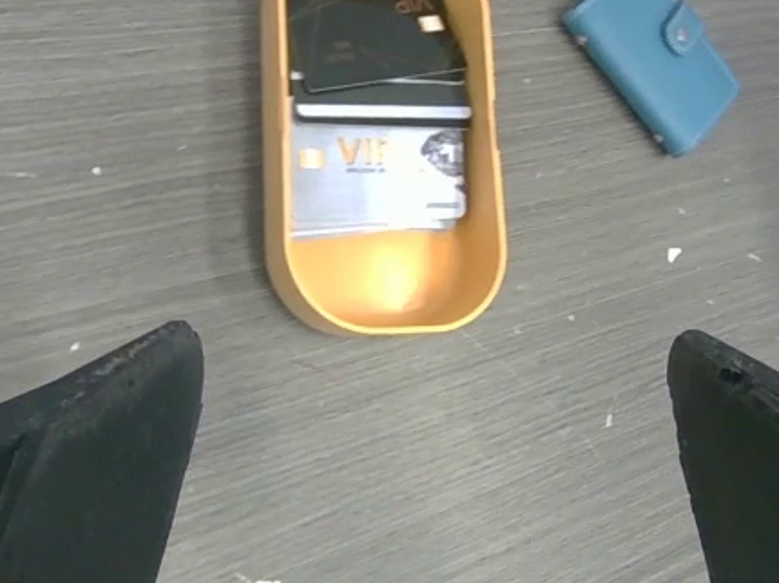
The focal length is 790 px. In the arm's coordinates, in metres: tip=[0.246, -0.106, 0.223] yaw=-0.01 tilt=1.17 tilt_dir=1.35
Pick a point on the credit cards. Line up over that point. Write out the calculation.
Credit cards: at (379, 104)
Where the gripper would land: (226, 394)
Error right in the image: about 0.054 m
Error up in the image: about 0.130 m
Image right, in the arm's axes = (cos(yaw), sin(yaw)) = (cos(-0.01), sin(-0.01)) = (1.000, -0.010)
Image up, in the arm's axes = (-sin(yaw), cos(yaw)) = (0.010, 1.000)
Move = error right * image right + error up * image up = 0.054 * (1.000, -0.010) + 0.130 * (0.010, 1.000) = (0.055, 0.129) m
New position = tip + move = (0.246, -0.106) + (0.055, 0.129) = (0.301, 0.023) m
Length of the move = sqrt(0.055^2 + 0.129^2) = 0.140 m
Lined up before the move (within 0.02 m)? 0.140 >= 0.02, so no
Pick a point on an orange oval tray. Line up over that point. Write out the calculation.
Orange oval tray: at (276, 131)
Where the gripper would land: (226, 394)
Error right in the image: about 0.006 m
Error up in the image: about 0.106 m
Image right, in the arm's axes = (cos(yaw), sin(yaw)) = (cos(-0.01), sin(-0.01)) = (1.000, -0.010)
Image up, in the arm's axes = (-sin(yaw), cos(yaw)) = (0.010, 1.000)
Move = error right * image right + error up * image up = 0.006 * (1.000, -0.010) + 0.106 * (0.010, 1.000) = (0.007, 0.106) m
New position = tip + move = (0.246, -0.106) + (0.007, 0.106) = (0.253, 0.000) m
Length of the move = sqrt(0.007^2 + 0.106^2) = 0.106 m
Lined up before the move (within 0.02 m)? 0.106 >= 0.02, so no
